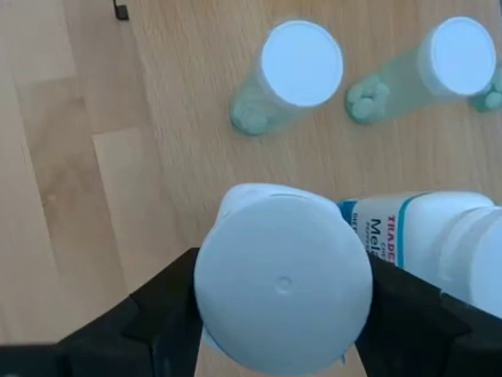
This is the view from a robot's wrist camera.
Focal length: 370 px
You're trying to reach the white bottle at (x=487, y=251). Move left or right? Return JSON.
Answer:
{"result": "right"}
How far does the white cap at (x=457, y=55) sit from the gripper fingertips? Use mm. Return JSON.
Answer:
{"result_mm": 95}
